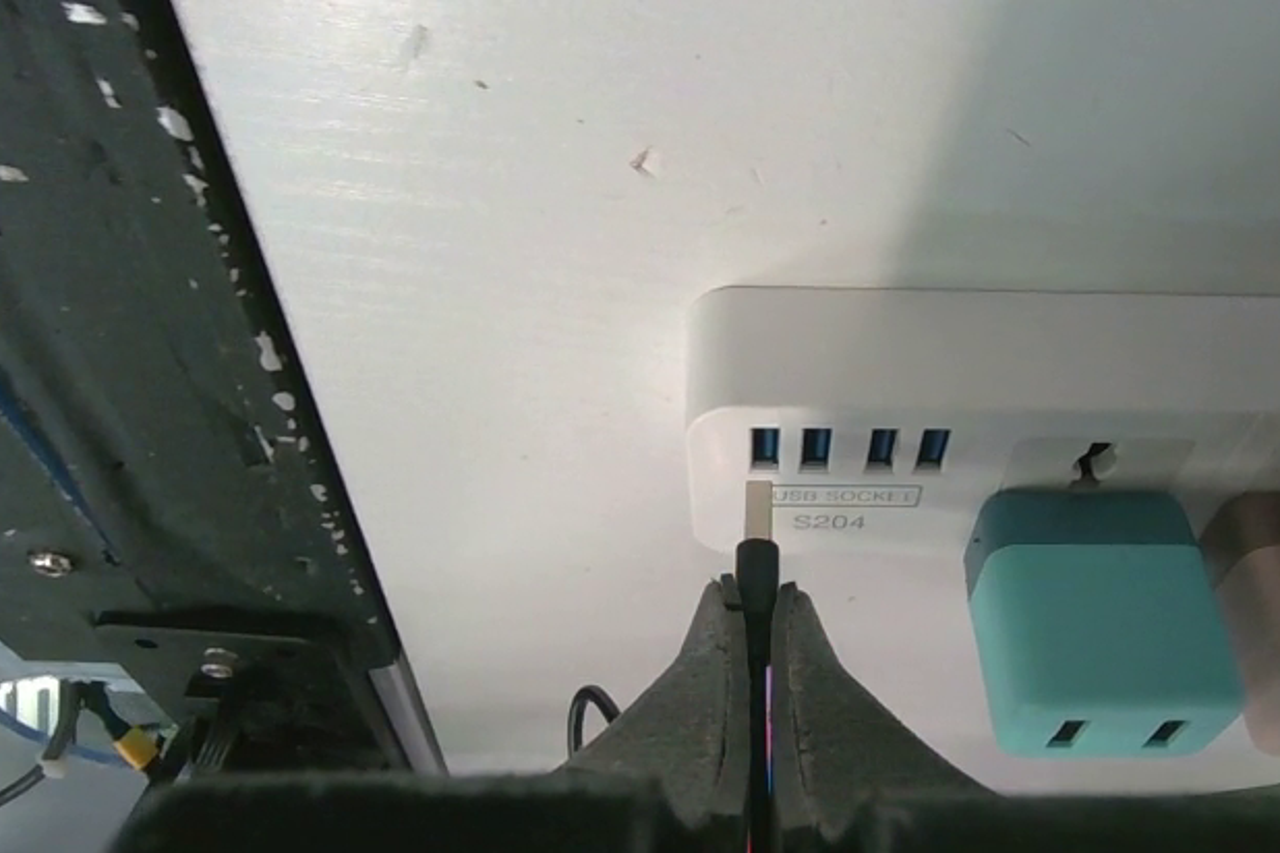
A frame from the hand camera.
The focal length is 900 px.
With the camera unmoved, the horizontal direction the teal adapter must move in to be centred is left.
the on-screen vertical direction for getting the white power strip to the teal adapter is down
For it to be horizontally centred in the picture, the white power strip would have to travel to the left.
